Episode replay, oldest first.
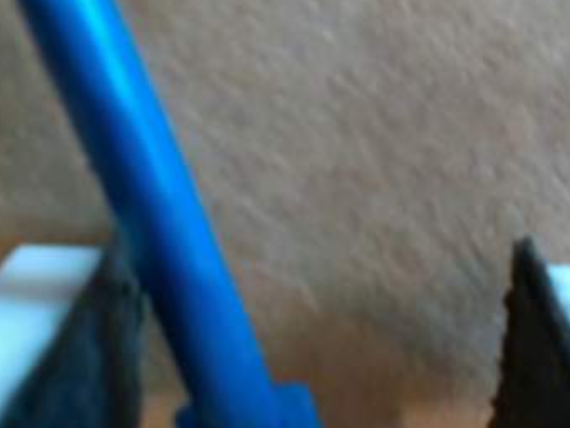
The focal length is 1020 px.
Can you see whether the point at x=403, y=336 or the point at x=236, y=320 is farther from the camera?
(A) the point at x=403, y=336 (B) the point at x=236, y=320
A
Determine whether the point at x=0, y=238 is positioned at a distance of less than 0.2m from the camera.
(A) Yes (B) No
A
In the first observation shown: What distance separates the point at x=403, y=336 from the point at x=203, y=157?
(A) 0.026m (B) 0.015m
A
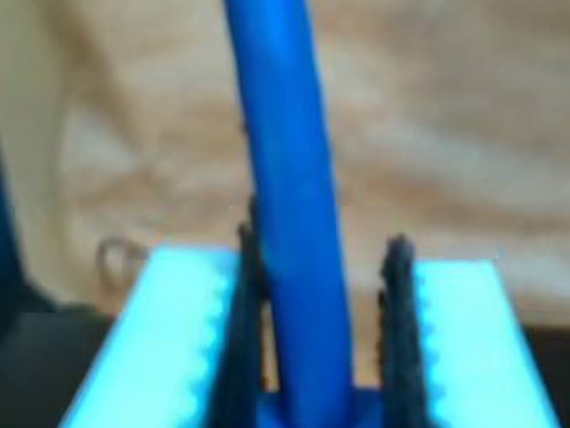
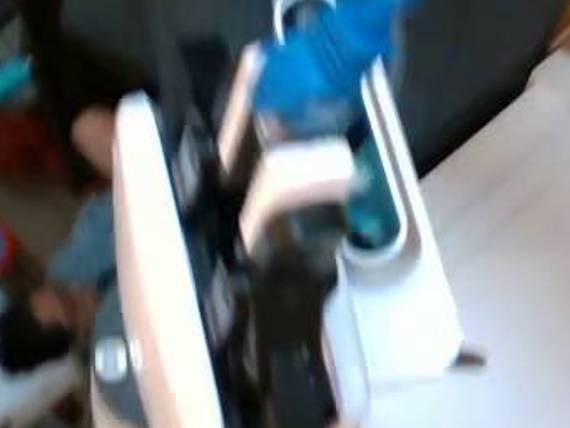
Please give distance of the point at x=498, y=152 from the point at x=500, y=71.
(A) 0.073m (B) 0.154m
B
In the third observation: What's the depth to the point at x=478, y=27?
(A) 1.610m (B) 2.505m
A
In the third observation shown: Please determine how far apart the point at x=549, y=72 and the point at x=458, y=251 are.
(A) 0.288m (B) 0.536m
B
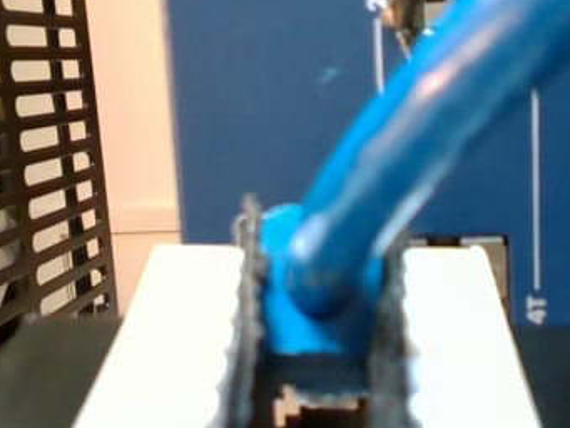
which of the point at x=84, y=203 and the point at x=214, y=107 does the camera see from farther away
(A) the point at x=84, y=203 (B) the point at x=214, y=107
A
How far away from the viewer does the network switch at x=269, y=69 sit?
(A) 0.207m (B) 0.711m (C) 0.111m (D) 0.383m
C
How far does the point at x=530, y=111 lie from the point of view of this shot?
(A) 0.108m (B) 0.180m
A
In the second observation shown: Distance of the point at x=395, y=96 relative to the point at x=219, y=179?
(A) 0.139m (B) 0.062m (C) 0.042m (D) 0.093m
D
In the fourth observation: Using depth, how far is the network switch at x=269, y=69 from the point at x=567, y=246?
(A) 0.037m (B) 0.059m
A
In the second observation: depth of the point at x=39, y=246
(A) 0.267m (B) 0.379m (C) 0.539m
C
